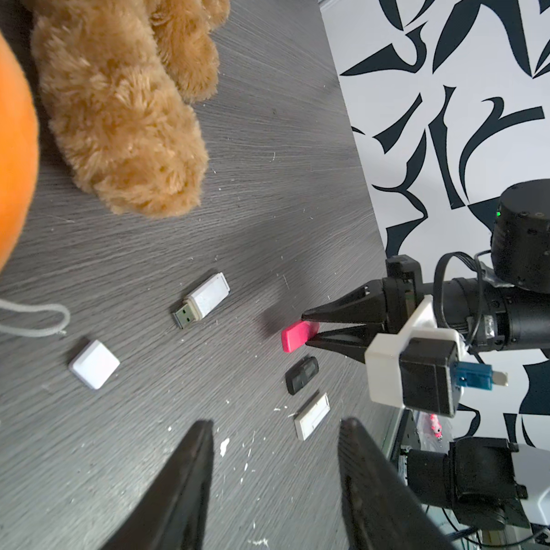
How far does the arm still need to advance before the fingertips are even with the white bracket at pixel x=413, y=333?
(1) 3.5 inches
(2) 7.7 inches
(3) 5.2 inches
1

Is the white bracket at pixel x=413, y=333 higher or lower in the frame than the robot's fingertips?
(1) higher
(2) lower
1

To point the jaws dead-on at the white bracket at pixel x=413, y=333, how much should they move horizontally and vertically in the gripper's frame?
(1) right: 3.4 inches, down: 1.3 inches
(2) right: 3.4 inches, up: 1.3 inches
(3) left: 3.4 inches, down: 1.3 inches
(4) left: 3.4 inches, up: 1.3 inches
1

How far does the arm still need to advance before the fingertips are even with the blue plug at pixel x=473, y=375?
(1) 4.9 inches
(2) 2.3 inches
2

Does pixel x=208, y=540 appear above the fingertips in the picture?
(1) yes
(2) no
2

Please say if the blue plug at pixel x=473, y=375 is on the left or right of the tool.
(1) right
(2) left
1

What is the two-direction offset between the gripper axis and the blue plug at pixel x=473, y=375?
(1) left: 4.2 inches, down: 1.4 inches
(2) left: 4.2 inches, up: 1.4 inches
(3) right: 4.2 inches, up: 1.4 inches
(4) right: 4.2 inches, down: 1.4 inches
4

